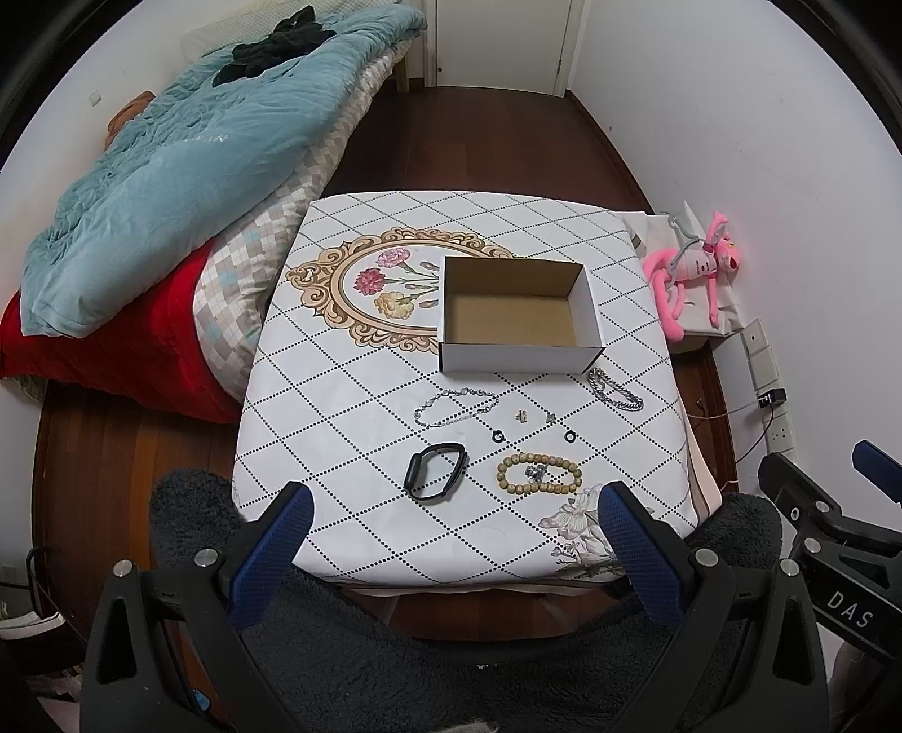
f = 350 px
* **physical length of the box at pixel (527,316):** 19.7 cm
* **lens-to-box at pixel (527,316) distance:** 43.9 cm
